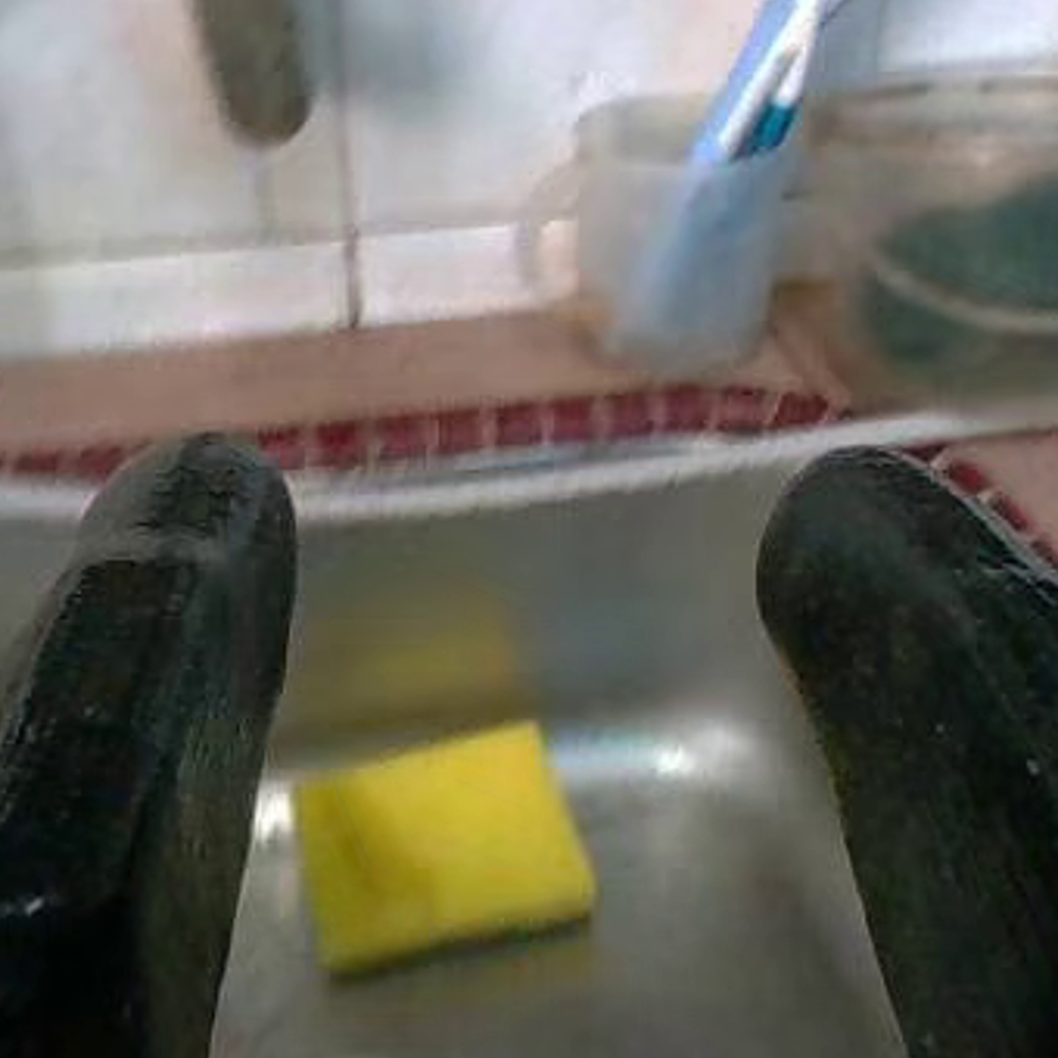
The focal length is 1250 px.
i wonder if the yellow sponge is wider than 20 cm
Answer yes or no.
No

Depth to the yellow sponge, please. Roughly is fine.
43 cm

